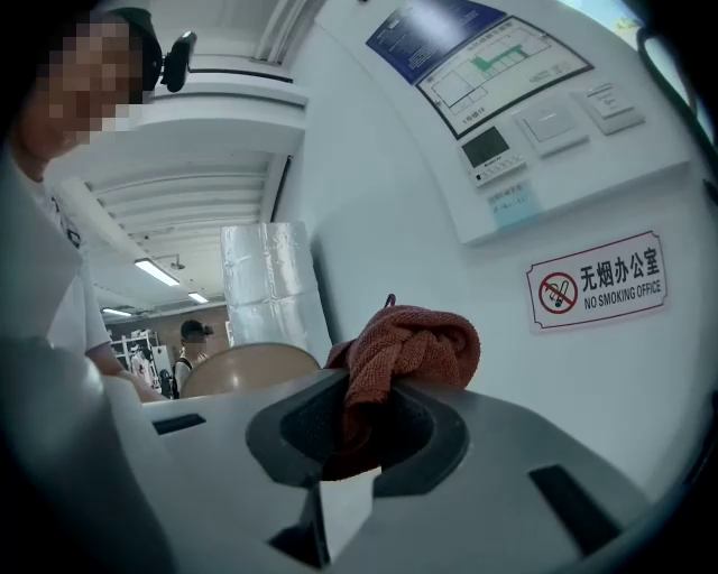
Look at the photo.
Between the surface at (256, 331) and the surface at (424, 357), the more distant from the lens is the surface at (256, 331).
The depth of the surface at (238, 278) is 21.2 inches.
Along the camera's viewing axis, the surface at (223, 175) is 42.4 inches out.
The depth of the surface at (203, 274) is 110.5 inches.
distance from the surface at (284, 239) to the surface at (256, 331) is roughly 14.7 inches
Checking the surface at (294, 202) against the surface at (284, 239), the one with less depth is the surface at (284, 239).
